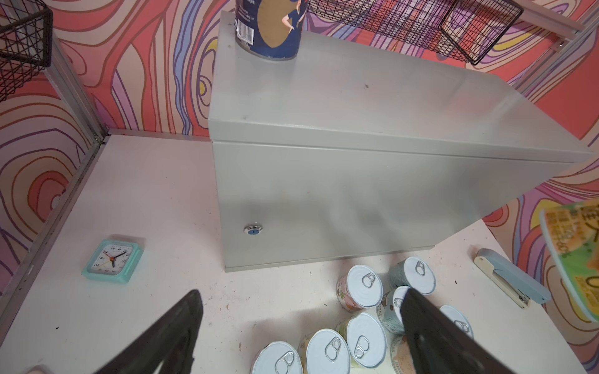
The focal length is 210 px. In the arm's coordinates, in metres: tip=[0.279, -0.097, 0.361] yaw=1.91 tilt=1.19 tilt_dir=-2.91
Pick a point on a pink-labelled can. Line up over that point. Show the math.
Pink-labelled can: pixel (360, 285)
Where the gripper would land: (244, 358)
Offset right in the image: about 0.201 m
Offset up in the image: about 0.104 m
Image right, in the arm's axes = (cos(yaw), sin(yaw)) = (cos(1.91), sin(1.91)) = (-0.333, 0.943)
Image up, in the arm's axes = (-sin(yaw), cos(yaw)) = (-0.943, -0.333)
Move = offset right * image right + offset up * image up = 0.201 * (-0.333, 0.943) + 0.104 * (-0.943, -0.333) = (-0.165, 0.155) m
Target = tip + move = (0.279, -0.097) + (-0.165, 0.155) = (0.114, 0.058) m
Length of the move = sqrt((-0.165)^2 + 0.155^2) = 0.226 m
Lined up before the move (within 0.02 m)? 0.226 >= 0.02, so no
